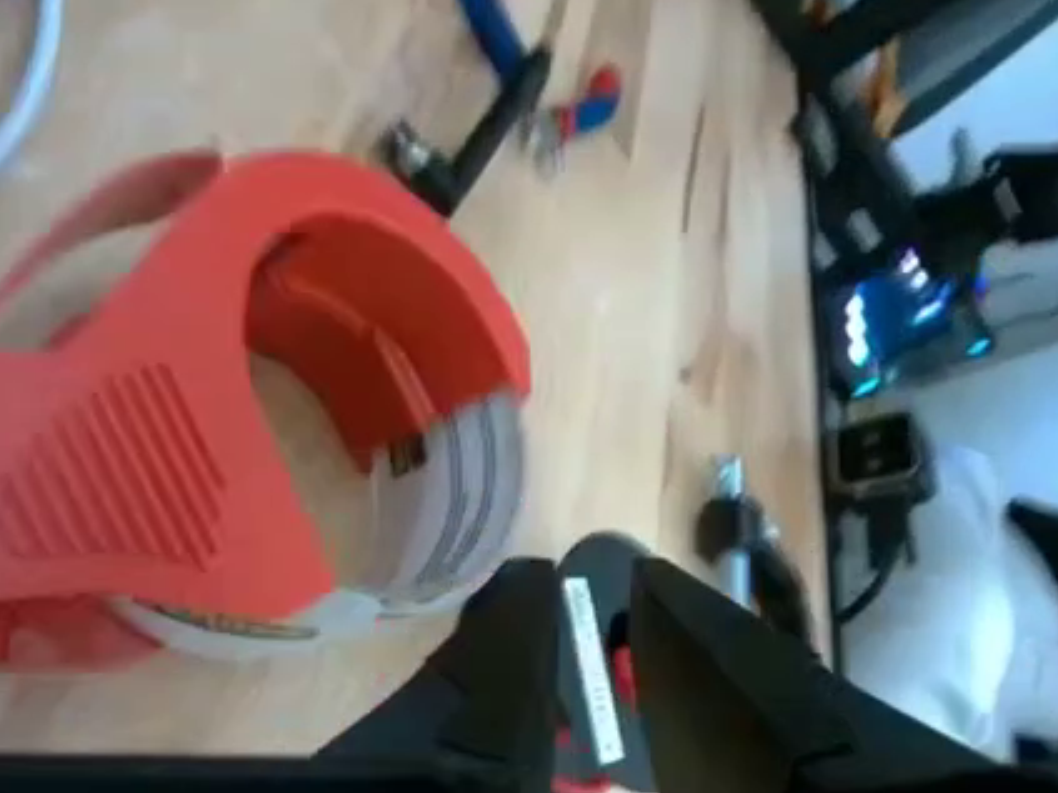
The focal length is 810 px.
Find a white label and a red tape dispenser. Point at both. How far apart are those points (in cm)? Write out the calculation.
White label: pixel (576, 591), depth ≈ 20.8 cm
Red tape dispenser: pixel (53, 514), depth ≈ 10.6 cm
Gap in the image plane ≈ 8.3 cm
Depth gap = 20.8 - 10.6 = 10.2 cm
Distance = sqrt(gap in the image plane^2 + depth gap^2) = sqrt(8.3^2 + 10.2^2) = 13.2 cm
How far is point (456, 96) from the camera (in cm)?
30.1
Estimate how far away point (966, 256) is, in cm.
81.1
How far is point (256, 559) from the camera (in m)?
0.125
